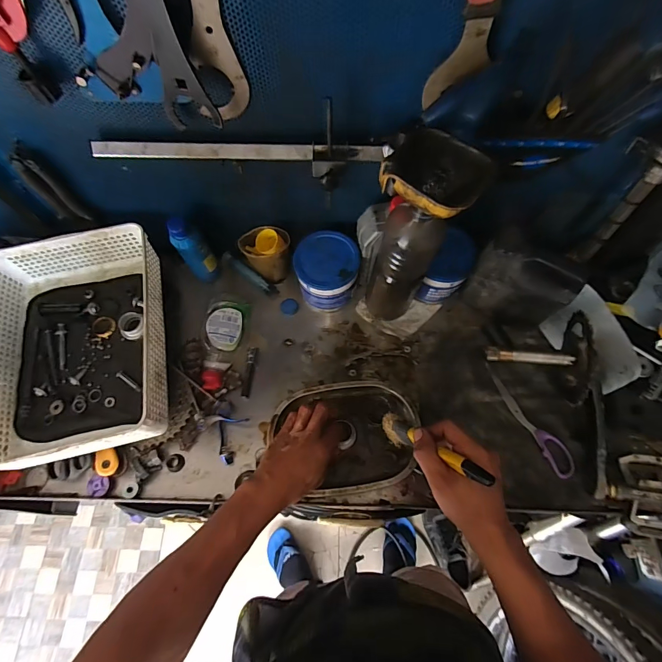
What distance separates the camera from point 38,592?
1.223m

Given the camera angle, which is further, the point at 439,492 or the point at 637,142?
the point at 637,142

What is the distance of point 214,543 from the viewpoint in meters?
0.400

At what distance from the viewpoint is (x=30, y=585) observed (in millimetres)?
1235

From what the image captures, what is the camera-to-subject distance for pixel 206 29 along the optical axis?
366 mm

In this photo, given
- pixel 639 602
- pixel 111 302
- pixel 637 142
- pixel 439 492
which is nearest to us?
pixel 439 492

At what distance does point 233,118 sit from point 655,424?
683 millimetres

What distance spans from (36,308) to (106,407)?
0.213m

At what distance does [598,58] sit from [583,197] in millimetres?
276

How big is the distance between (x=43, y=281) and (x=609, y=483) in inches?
36.23

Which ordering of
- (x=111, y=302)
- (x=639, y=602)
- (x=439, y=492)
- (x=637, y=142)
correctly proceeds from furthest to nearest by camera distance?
(x=639, y=602), (x=111, y=302), (x=637, y=142), (x=439, y=492)

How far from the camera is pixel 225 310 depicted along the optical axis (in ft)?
2.047

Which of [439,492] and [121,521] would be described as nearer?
[439,492]

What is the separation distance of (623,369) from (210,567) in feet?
1.935

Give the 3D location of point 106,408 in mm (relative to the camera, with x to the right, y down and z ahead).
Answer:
(-331, 114, 557)

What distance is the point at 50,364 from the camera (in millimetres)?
578

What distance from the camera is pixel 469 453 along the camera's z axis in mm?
410

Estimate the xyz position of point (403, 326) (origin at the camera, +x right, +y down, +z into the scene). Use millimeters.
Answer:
(124, -8, 647)

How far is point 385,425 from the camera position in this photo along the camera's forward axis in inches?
19.83

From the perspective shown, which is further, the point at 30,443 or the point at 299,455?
the point at 30,443

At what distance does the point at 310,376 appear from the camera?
0.624m

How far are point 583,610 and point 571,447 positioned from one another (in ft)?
1.805

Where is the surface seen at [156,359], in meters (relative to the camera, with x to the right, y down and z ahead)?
(-0.250, 0.041, 0.541)
